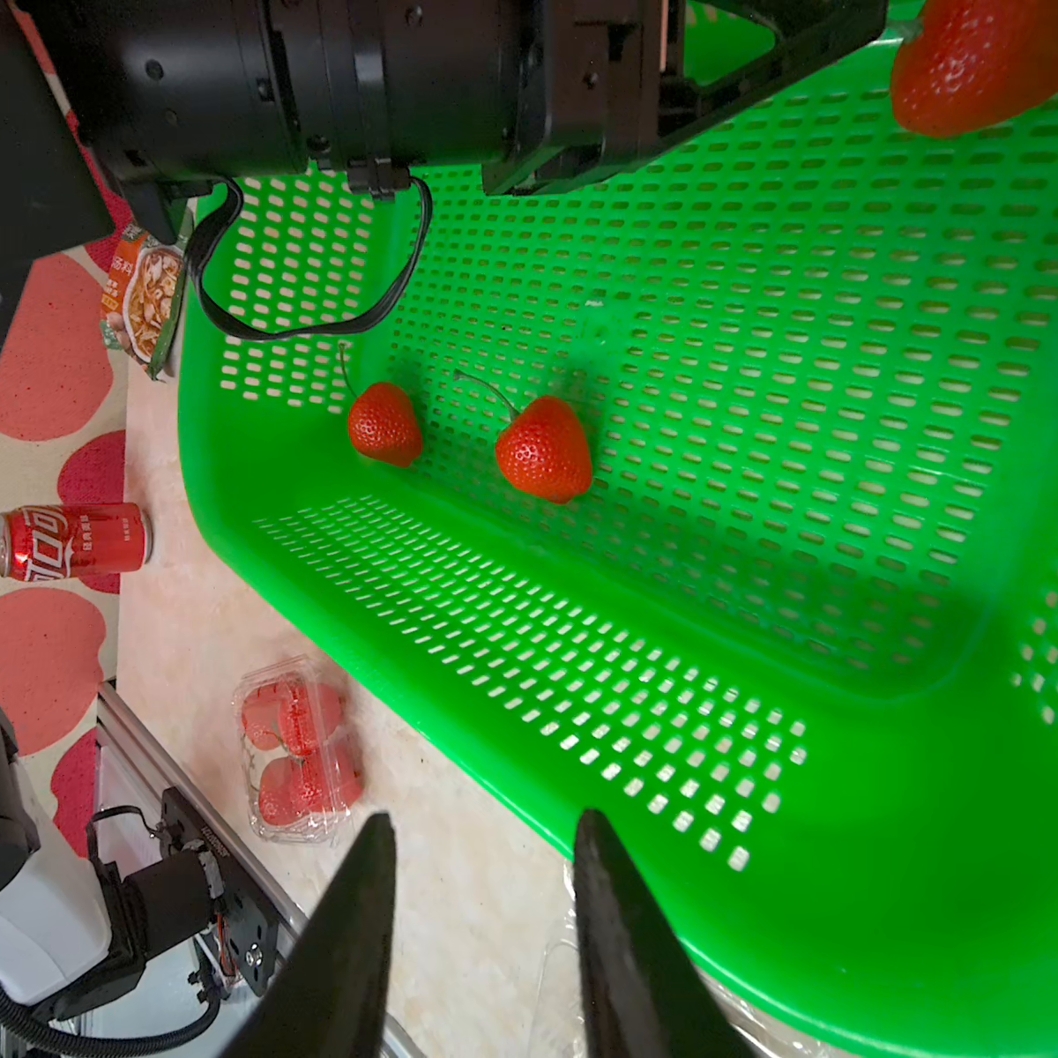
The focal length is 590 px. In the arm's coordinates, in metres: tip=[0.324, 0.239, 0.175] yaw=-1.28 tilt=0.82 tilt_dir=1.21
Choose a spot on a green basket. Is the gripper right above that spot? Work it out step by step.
Green basket: at (905, 641)
Going straight down, the gripper lands at: (744, 681)
Error right in the picture ≈ 0.043 m
Error up in the picture ≈ 0.015 m
Picture right, in the arm's axes = (cos(yaw), sin(yaw)) = (cos(-1.28), sin(-1.28)) = (0.287, -0.958)
Picture up, in the arm's axes = (-sin(yaw), cos(yaw)) = (0.958, 0.287)
Move = error right × picture right + error up × picture up = 0.043 × (0.287, -0.958) + 0.015 × (0.958, 0.287) = (0.027, -0.037) m
Goal = tip + move = (0.324, 0.239) + (0.027, -0.037) = (0.351, 0.202) m
Length of the move = √(0.027² + (-0.037)²) = 0.046 m
Lined up (within 0.02 m)? 0.046 ≥ 0.02, so no
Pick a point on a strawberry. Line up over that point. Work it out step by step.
Strawberry: at (994, 56)
Going straight down, the gripper lands at: (744, 681)
Error right in the picture ≈ 0.063 m
Error up in the picture ≈ 0.162 m
Picture right, in the arm's axes = (cos(yaw), sin(yaw)) = (cos(-1.28), sin(-1.28)) = (0.287, -0.958)
Picture up, in the arm's axes = (-sin(yaw), cos(yaw)) = (0.958, 0.287)
Move = error right × picture right + error up × picture up = 0.063 × (0.287, -0.958) + 0.162 × (0.958, 0.287) = (0.173, -0.014) m
Goal = tip + move = (0.324, 0.239) + (0.173, -0.014) = (0.497, 0.225) m
Length of the move = √(0.173² + (-0.014)²) = 0.174 m
Lined up before moving (within 0.02 m)? 0.174 ≥ 0.02, so no
